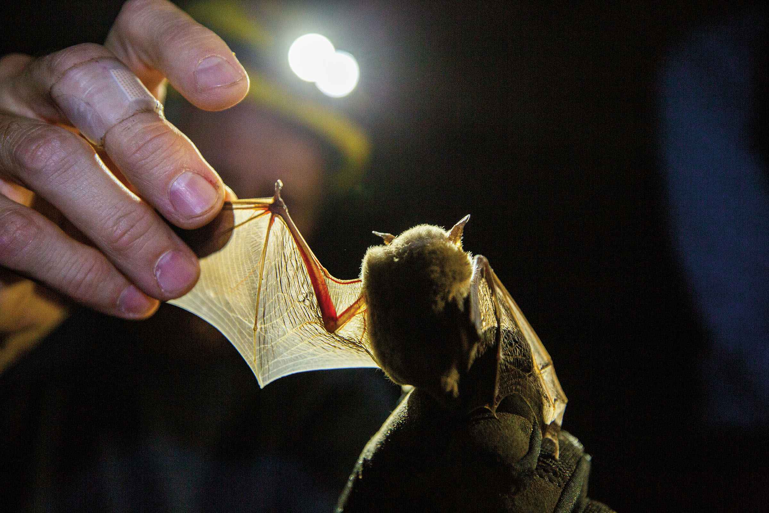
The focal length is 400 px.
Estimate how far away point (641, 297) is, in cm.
13.5
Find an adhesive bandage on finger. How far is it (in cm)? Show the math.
Position in the image: (102, 97)
Opposite edges: (51, 96), (161, 104)
Size in the image = √((161 - 51)² + (104 - 96)²) = 110 px
Physical size ≈ 2.6 cm
Distance = focal length · physical size / size in the image = 400 · 2.6 / 110 = 9.5 cm
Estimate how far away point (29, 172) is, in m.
0.093
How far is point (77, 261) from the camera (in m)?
0.101
